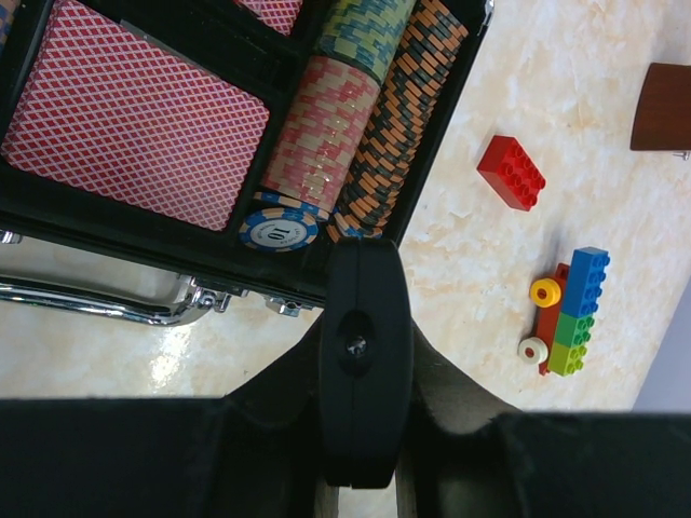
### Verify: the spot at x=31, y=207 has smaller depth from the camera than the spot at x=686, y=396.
Yes

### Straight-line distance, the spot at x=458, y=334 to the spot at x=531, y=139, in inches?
Roughly 7.0 in in a straight line.

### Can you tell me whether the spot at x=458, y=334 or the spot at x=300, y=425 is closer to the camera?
The spot at x=300, y=425, I think.

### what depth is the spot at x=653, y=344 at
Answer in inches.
Approximately 29.6 in.

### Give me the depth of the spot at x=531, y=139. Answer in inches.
Around 15.4 in.

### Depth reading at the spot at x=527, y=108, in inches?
Maybe 14.8 in.

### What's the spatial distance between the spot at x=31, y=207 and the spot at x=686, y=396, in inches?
It's about 39.5 in.

